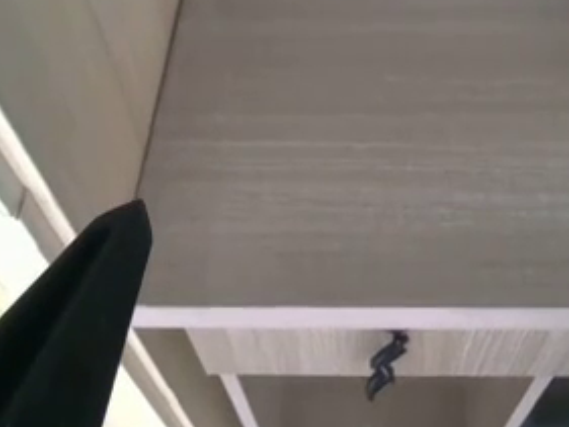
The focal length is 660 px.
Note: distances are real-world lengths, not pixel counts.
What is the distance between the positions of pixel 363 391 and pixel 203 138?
61.2 centimetres

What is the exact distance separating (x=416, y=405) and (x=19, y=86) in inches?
31.42

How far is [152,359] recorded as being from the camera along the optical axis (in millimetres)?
485

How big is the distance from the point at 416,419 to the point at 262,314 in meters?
0.62

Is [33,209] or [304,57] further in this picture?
[304,57]

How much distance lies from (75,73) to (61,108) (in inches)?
1.08

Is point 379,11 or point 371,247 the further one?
point 379,11

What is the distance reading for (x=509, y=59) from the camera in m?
0.51

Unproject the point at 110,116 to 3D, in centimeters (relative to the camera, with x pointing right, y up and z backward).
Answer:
(-10.2, 5.7, -40.9)

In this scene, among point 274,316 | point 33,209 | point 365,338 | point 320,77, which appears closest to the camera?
point 33,209

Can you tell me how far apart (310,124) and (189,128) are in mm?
87

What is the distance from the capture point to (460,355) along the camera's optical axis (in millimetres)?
475

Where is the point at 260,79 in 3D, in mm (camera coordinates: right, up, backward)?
(-16, 100, -514)

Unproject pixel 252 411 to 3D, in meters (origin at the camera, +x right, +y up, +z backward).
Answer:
(-0.030, -0.198, -0.662)

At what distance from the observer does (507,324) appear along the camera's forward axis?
0.40m

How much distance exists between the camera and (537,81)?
0.50 metres

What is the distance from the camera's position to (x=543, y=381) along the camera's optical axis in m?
0.56

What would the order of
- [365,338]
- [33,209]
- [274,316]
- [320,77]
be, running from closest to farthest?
[33,209] → [274,316] → [365,338] → [320,77]

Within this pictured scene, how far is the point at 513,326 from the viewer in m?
0.40

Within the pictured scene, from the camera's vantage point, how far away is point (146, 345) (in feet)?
1.56

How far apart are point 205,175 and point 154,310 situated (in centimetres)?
10.3

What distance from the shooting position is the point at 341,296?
39.9 centimetres

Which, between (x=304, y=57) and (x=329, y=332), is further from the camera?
(x=304, y=57)
